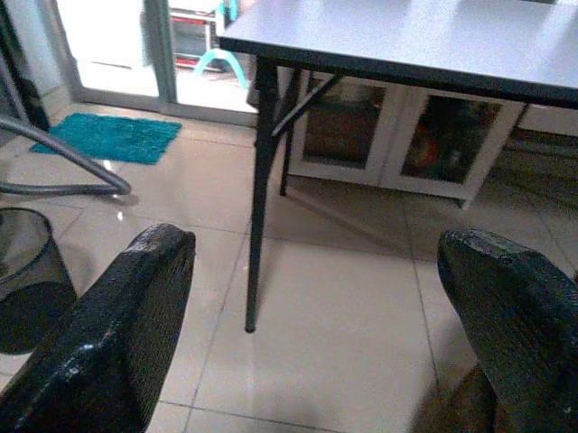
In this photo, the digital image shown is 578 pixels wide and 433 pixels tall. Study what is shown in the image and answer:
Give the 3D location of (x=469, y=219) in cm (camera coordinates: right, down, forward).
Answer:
(63.2, 1.8, 128.0)

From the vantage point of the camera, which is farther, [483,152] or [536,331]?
[483,152]

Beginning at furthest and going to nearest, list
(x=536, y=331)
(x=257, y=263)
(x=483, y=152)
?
(x=483, y=152) → (x=257, y=263) → (x=536, y=331)

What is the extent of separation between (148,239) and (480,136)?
1285 mm

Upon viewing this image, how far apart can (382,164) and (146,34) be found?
1.13 m

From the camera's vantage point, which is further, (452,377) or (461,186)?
(461,186)

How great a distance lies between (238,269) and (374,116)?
0.64 m

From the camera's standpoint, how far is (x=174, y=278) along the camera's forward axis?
0.08 metres

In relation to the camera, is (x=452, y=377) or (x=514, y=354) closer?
(x=514, y=354)

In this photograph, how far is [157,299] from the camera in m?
0.07

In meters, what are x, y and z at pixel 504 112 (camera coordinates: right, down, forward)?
(0.650, -0.309, 1.099)

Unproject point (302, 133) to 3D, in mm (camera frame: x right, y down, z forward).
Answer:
(43, -270, 1212)

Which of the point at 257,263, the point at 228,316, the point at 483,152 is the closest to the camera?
the point at 257,263

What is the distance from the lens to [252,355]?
86.7 cm

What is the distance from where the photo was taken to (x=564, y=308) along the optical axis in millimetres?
62

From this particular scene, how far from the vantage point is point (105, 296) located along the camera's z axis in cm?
6.5

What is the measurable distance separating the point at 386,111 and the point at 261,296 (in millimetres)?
679

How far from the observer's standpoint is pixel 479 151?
3.902 ft

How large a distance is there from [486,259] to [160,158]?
1453 mm

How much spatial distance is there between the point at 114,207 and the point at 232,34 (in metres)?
0.89

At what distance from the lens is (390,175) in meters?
1.27

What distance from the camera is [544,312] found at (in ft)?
0.21

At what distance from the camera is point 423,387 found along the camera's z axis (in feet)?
2.77
